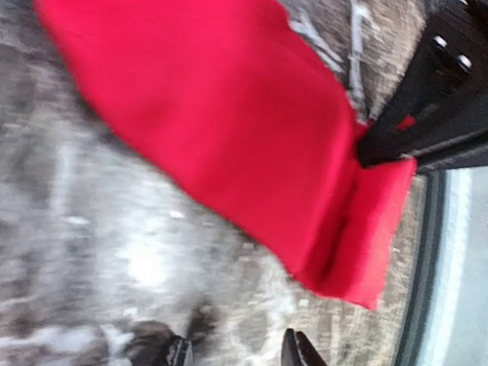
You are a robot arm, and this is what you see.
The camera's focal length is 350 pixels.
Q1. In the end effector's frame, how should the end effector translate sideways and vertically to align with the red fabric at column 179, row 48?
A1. 1.6 centimeters left, 7.5 centimeters up.

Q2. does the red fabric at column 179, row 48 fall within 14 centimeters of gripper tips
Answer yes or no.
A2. Yes.

